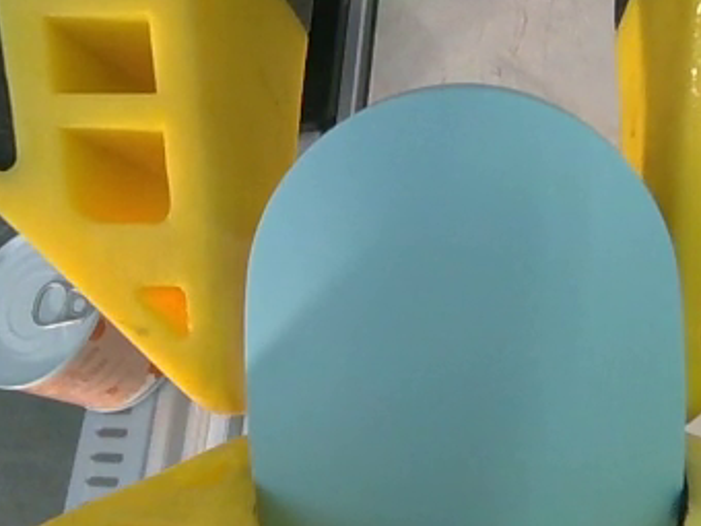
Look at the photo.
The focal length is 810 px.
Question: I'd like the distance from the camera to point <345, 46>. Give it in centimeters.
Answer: approximately 44.2 cm

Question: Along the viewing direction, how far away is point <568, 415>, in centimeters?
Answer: approximately 7.0 cm

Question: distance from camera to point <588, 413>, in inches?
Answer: approximately 2.7 in

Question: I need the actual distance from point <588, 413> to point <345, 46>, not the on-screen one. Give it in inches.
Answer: approximately 15.6 in

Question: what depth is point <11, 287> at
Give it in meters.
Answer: approximately 0.390 m

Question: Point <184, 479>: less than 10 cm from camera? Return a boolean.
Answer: true

